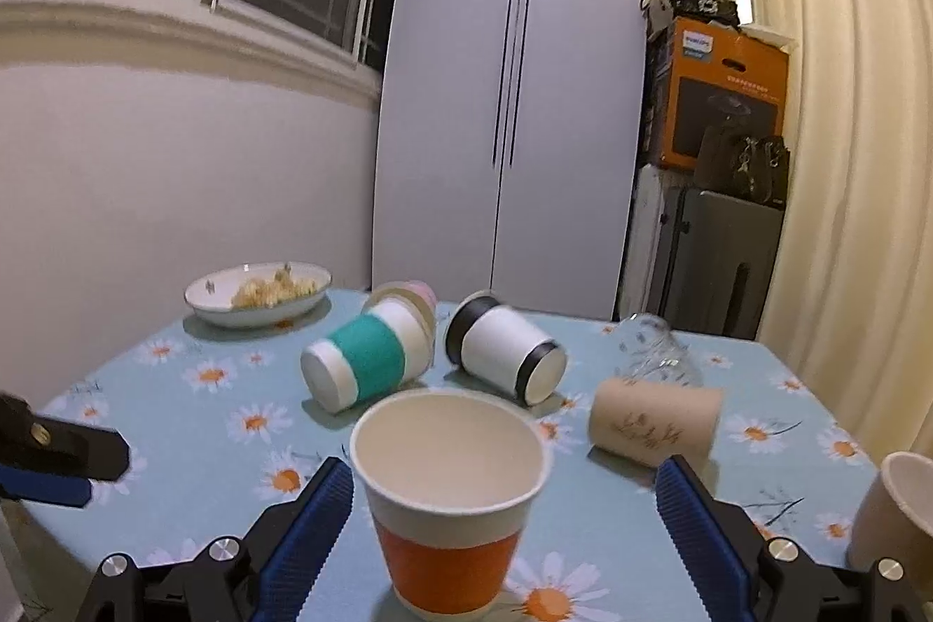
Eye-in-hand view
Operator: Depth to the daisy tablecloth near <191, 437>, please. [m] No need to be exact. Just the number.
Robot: 0.26
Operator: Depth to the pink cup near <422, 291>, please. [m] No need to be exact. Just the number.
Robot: 0.42
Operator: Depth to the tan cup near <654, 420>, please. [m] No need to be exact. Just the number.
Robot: 0.26
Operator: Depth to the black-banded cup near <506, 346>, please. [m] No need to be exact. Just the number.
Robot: 0.35
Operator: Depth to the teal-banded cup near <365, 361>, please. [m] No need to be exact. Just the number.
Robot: 0.31
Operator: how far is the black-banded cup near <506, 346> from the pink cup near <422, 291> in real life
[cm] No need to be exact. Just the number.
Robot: 13
